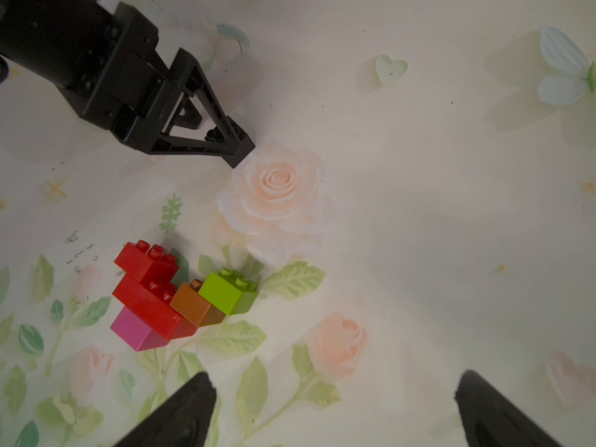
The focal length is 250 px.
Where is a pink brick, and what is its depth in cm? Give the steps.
Location: (129, 327)
Edges: (116, 317), (155, 348)
Span in pixels = √((155 − 116)² + (348 − 317)²) = 50 px
Actual span ≈ 3.8 cm
Depth = focal length × actual span / span in pixels = 250 × 3.8 / 50 = 19.0 cm
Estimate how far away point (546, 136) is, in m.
0.23
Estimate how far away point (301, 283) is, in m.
0.23
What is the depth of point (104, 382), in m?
0.23
